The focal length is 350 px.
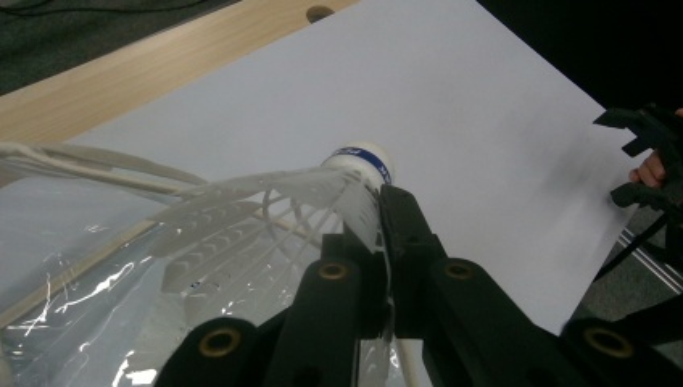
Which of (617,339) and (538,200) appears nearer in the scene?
(617,339)

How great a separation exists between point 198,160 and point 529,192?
16.16 inches

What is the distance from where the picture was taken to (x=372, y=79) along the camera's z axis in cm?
47.6

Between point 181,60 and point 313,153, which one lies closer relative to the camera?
point 313,153

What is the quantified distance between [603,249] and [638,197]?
0.117 m

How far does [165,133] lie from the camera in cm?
38.0

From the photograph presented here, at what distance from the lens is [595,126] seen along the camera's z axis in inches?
21.10

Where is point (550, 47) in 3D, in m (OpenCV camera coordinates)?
(0.362, -0.254, 0.603)

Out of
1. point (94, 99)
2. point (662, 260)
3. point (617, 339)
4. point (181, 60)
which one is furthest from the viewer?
point (662, 260)

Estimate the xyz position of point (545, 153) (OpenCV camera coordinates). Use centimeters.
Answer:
(28.7, -5.6, 49.2)

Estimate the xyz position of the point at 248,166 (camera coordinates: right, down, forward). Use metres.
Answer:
(-0.103, -0.030, 0.387)

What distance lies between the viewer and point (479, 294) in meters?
0.064

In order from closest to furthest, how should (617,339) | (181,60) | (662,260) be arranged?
1. (617,339)
2. (181,60)
3. (662,260)

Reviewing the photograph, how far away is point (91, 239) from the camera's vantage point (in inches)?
12.69

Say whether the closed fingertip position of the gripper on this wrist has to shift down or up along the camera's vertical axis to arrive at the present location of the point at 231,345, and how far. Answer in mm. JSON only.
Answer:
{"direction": "down", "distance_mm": 18}

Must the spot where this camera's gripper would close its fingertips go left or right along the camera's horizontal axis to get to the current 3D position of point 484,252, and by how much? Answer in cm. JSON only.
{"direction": "right", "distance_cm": 15.7}

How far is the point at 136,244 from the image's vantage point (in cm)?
32.9

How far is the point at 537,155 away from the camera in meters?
0.487

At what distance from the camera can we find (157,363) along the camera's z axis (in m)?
0.298

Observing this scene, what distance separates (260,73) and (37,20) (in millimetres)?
1183

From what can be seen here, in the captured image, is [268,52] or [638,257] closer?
[268,52]

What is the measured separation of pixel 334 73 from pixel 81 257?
1.143 feet

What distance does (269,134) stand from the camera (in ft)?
1.339

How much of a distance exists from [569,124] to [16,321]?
2.254ft

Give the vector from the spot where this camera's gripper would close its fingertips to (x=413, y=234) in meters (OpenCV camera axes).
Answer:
(0.007, 0.002, -0.031)

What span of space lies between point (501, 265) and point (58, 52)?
138.6 cm

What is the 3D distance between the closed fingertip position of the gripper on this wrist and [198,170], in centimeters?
30.8
